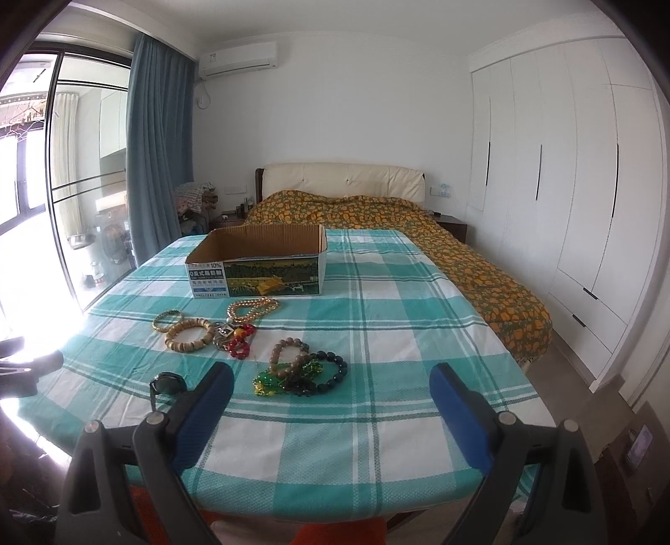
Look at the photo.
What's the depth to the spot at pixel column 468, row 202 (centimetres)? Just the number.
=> 259.7
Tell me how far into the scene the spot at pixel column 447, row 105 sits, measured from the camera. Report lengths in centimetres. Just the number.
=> 210.6
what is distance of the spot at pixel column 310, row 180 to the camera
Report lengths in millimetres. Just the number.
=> 2359
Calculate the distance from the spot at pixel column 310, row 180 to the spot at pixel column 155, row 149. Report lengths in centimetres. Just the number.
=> 148.6
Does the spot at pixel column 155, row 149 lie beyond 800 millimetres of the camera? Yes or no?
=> Yes
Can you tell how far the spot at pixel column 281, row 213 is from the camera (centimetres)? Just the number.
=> 218.0
